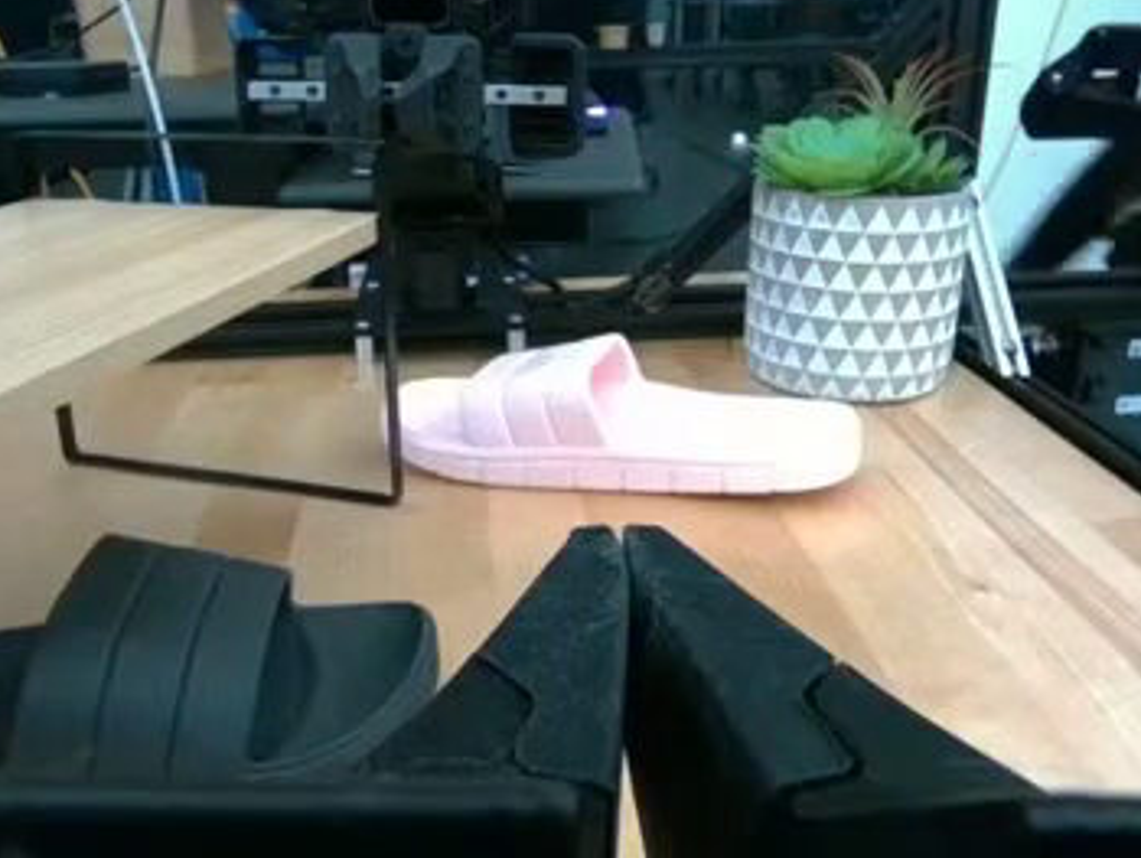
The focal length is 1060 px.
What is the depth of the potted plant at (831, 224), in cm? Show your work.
True size ≈ 12.7 cm
Edges: (754, 221), (969, 232)
Size in the image = √((969 - 754)² + (232 - 221)²) = 215 px
Depth = focal length · true size / size in the image = 1060 · 12.7 / 215 = 62.6 cm
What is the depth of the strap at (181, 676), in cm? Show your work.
True size ≈ 7.0 cm
Edges: (40, 643), (259, 695)
Size in the image = √((259 - 40)² + (695 - 643)²) = 225 px
Depth = focal length · true size / size in the image = 1060 · 7.0 / 225 = 33.0 cm
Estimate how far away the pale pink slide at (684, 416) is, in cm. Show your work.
True size ≈ 24.4 cm
Edges: (401, 407), (858, 422)
Size in the image = √((858 - 401)² + (422 - 407)²) = 457 px
Depth = focal length · true size / size in the image = 1060 · 24.4 / 457 = 56.6 cm
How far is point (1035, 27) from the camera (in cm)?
81.3
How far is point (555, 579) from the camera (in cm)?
8.8
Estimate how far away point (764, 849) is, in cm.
6.1
